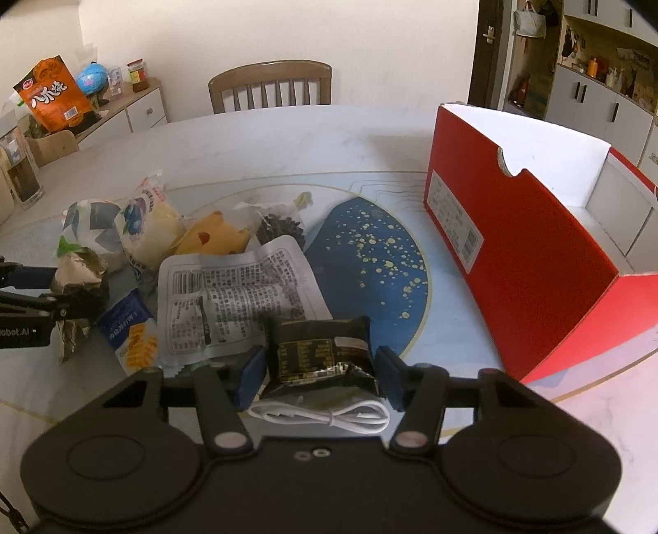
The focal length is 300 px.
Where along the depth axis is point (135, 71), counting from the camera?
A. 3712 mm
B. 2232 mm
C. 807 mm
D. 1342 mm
C.
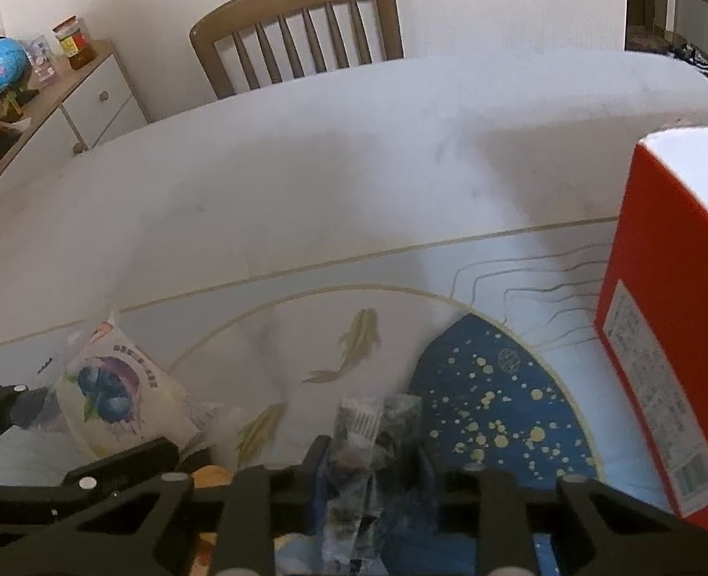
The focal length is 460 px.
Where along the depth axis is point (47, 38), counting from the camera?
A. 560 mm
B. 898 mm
B.
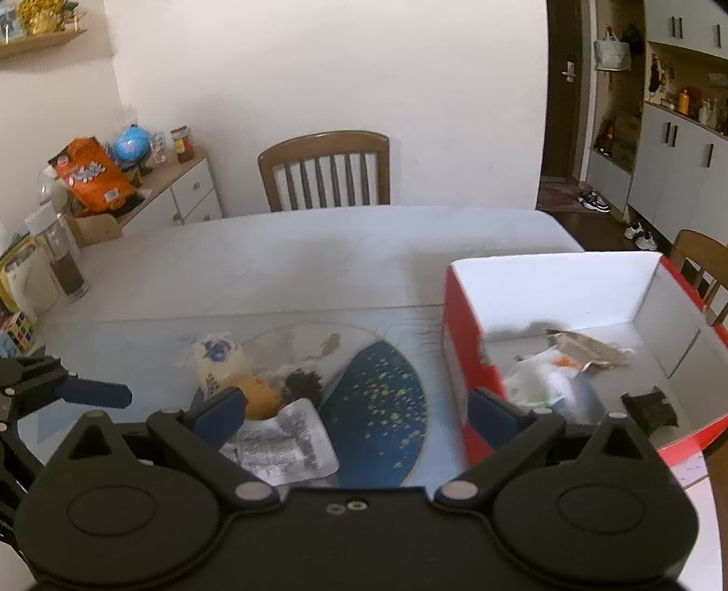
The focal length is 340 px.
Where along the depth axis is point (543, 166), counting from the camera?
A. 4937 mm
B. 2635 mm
B.
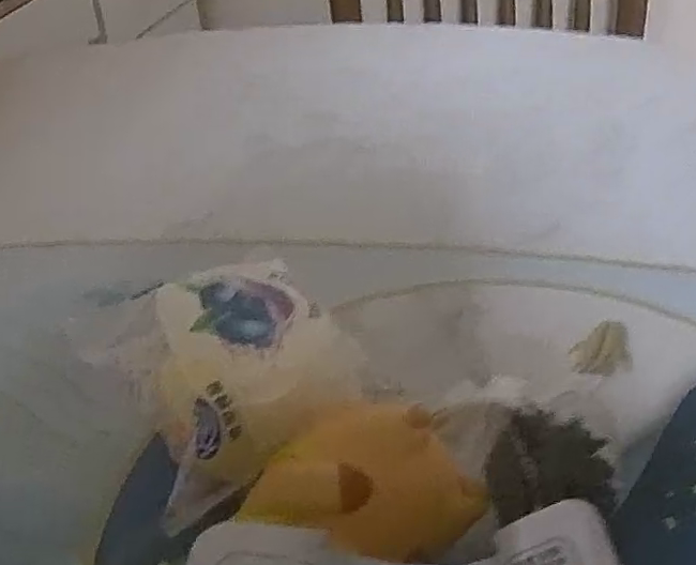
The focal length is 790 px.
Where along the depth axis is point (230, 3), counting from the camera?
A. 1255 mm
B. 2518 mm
A.
